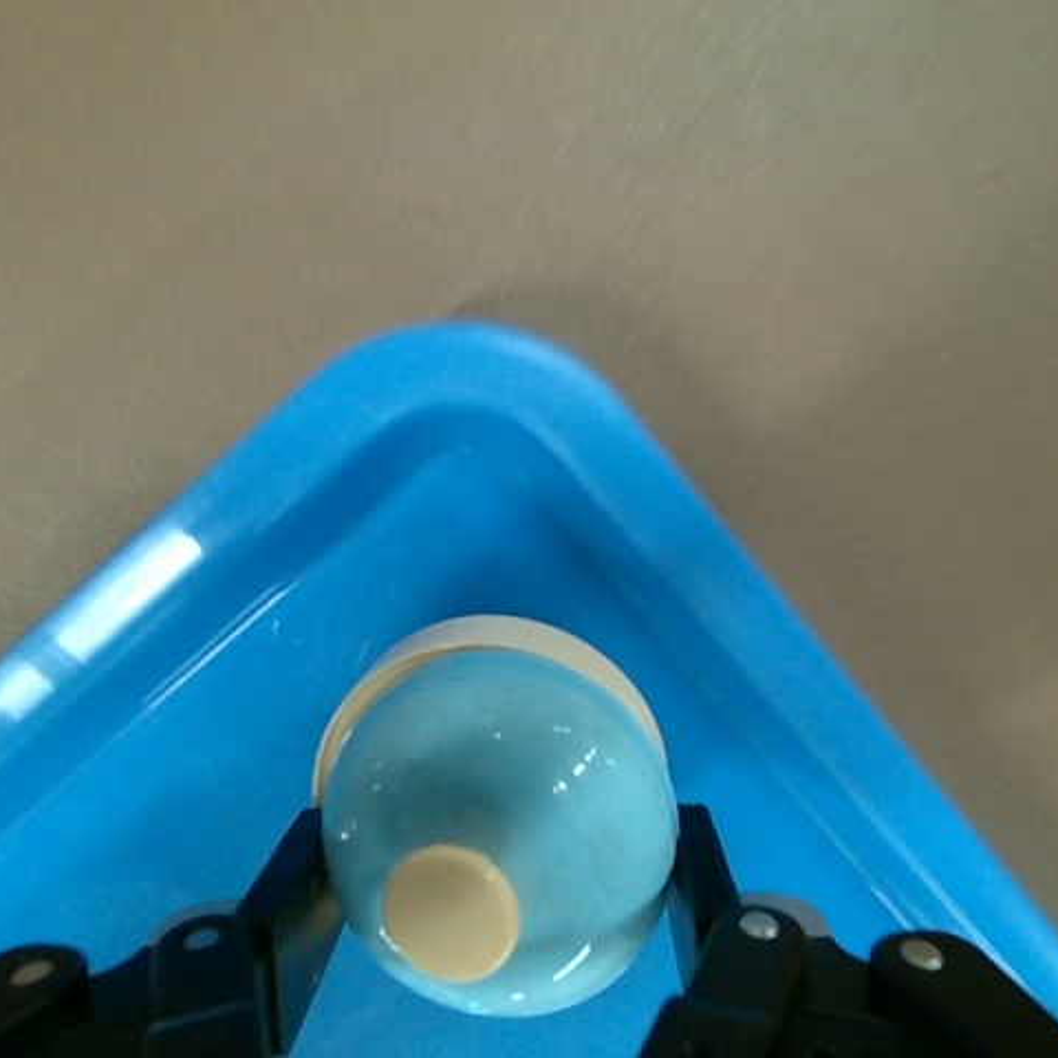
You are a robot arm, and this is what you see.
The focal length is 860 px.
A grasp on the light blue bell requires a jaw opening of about 56 millimetres.
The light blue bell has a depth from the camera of 122 millimetres.
